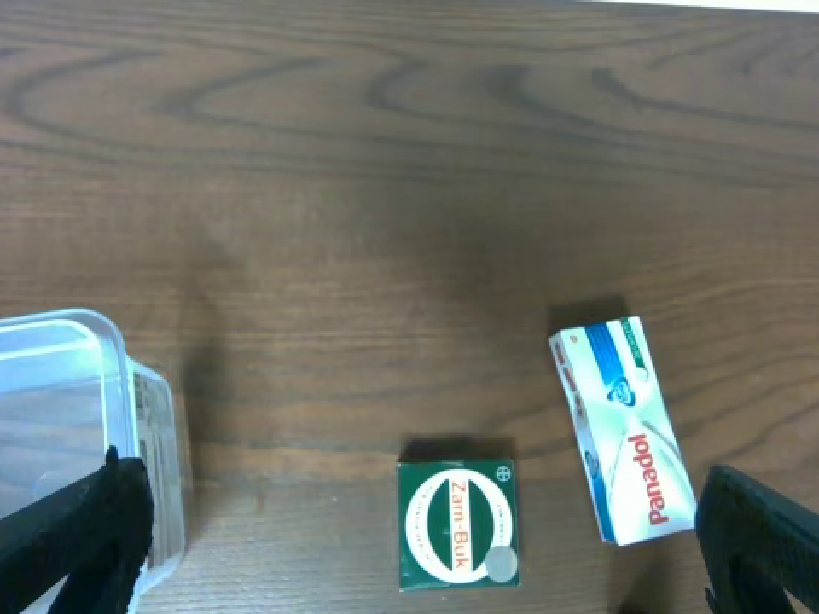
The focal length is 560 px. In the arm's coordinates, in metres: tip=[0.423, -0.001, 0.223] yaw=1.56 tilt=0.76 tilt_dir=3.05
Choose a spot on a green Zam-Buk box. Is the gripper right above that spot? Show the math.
Green Zam-Buk box: pixel (456, 493)
Going straight down, the gripper lands at: (393, 497)
Error right in the image ≈ 0.032 m
Error up in the image ≈ 0.001 m
Image right, in the arm's axes = (cos(yaw), sin(yaw)) = (cos(1.56), sin(1.56)) = (0.011, 1.000)
Image up, in the arm's axes = (-sin(yaw), cos(yaw)) = (-1.000, 0.011)
Move = error right * image right + error up * image up = 0.032 * (0.011, 1.000) + 0.001 * (-1.000, 0.011) = (-0.001, 0.032) m
Goal = tip + move = (0.423, -0.001) + (-0.001, 0.032) = (0.422, 0.031) m
Distance to move = sqrt((-0.001)^2 + 0.032^2) = 0.032 m
Lined up (within 0.02 m)? 0.032 >= 0.02, so no
